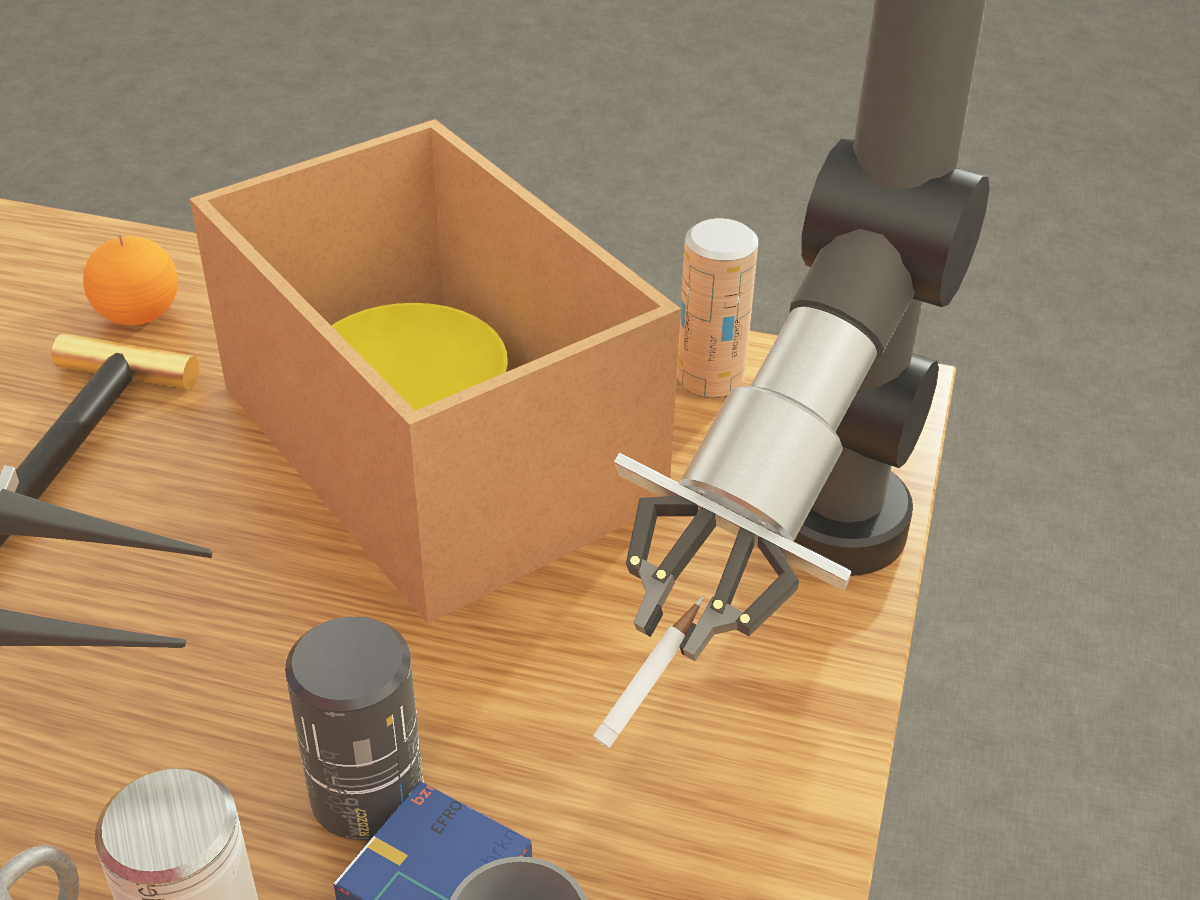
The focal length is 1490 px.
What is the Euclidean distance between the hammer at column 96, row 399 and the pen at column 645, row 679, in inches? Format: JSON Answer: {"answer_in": 22.0}
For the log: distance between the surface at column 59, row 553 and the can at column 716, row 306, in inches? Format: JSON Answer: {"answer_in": 19.4}
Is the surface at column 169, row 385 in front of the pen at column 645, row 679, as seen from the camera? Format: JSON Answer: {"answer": false}
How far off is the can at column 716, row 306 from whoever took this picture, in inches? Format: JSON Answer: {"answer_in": 43.0}
